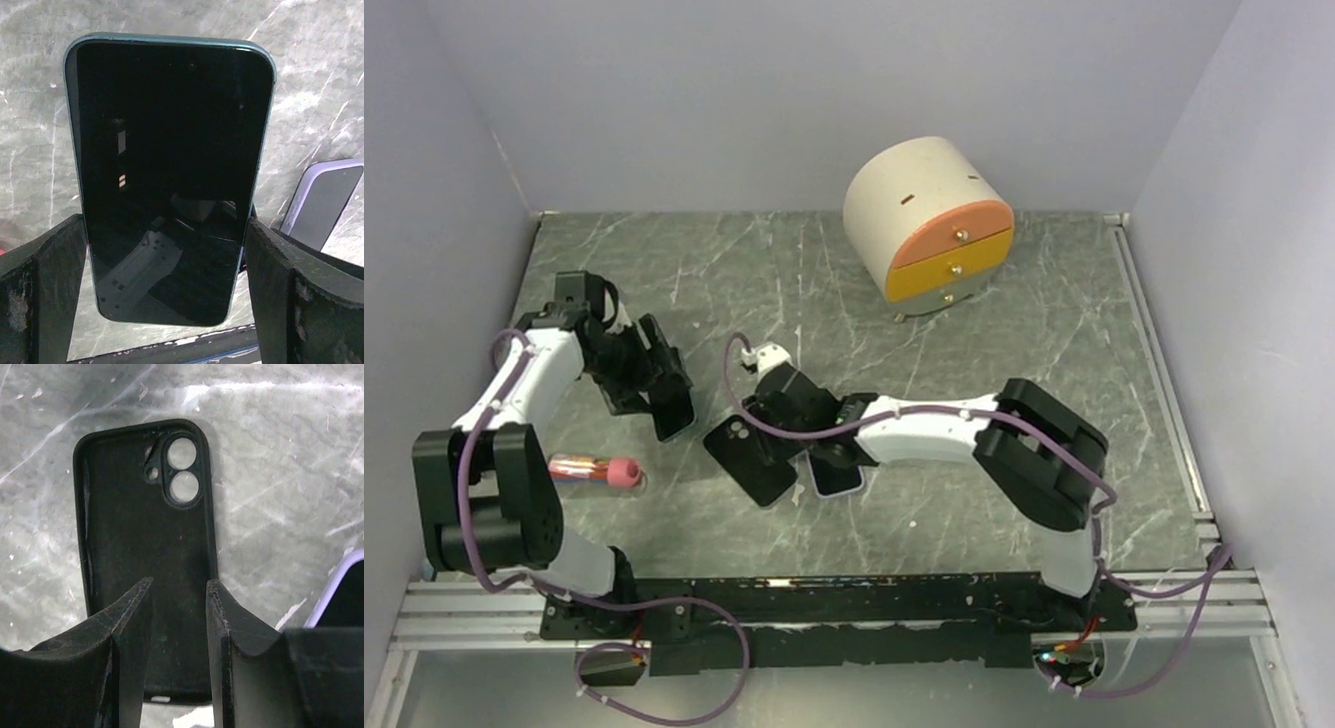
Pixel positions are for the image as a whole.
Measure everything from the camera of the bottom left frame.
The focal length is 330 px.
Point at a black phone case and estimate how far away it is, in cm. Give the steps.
Pixel: (146, 508)
Endpoints: (138, 425), (158, 695)
Size in the image = √((158 − 138)² + (695 − 425)²) = 271 px
Physical size ≈ 15.3 cm
Depth = focal length × physical size ÷ size in the image = 330 × 15.3 ÷ 271 = 18.6 cm
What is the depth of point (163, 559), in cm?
18.2
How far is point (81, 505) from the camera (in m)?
0.19
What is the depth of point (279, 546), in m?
0.17
